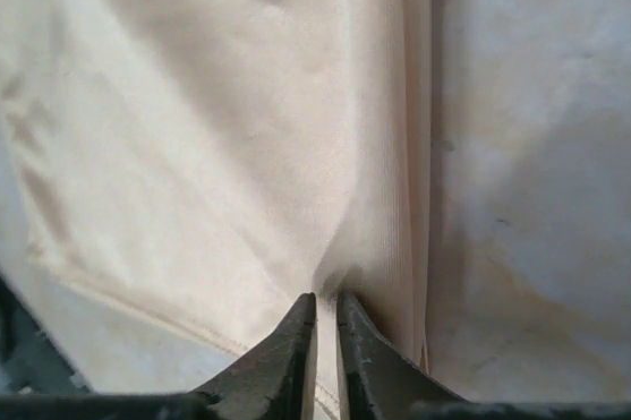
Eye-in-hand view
<question>what depth is the cloth seen at 211,84 at
I need it in cm. Roughly is fine. Leave out the unit.</question>
<answer>16</answer>
<question>Can you confirm the cloth seen at 211,84 lies to the right of the end effector? Yes or no?</question>
<answer>no</answer>
